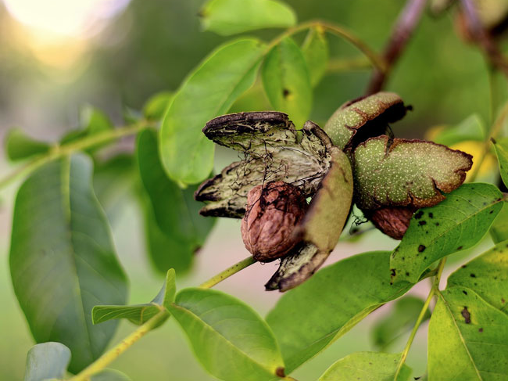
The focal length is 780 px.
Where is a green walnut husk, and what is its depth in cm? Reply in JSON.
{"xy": [288, 167], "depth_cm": 33.1}
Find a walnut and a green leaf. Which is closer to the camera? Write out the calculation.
Walnut: pixel (272, 220), depth: about 30.8 cm
Green leaf: pixel (64, 259), depth: about 39.4 cm
Compare the depths: 30.8 < 39.4
Closer: walnut
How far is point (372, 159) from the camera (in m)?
0.317
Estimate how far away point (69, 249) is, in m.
0.399
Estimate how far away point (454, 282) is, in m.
0.329
